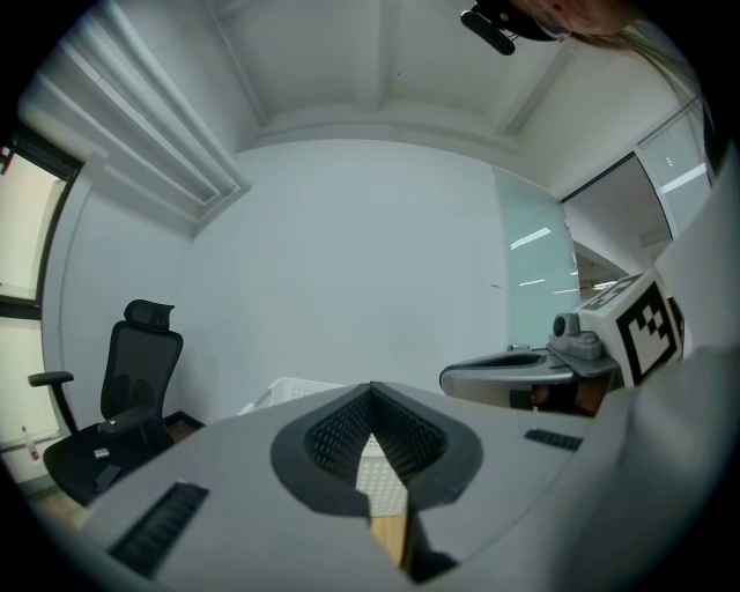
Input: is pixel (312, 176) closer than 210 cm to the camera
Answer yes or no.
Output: yes
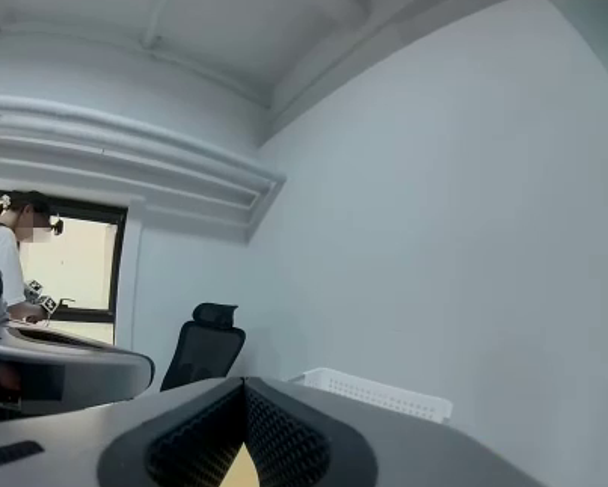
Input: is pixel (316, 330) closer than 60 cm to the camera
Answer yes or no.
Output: no
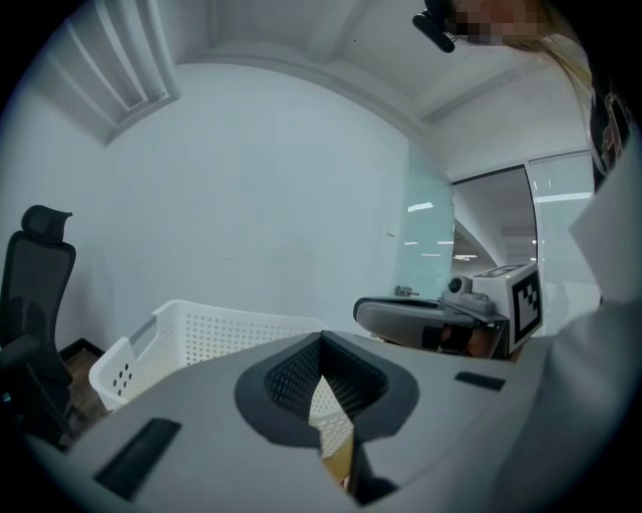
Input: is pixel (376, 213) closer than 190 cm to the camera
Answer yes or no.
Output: yes
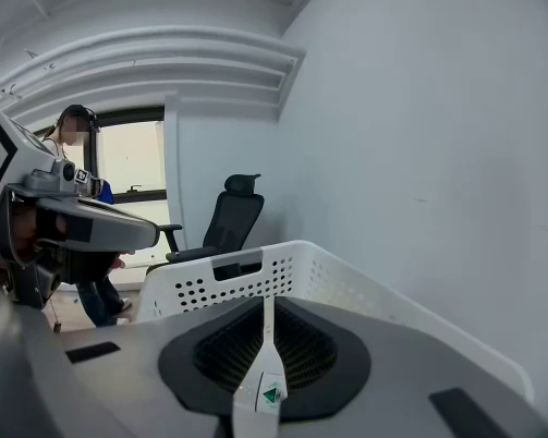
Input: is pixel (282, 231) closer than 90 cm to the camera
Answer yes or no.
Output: no
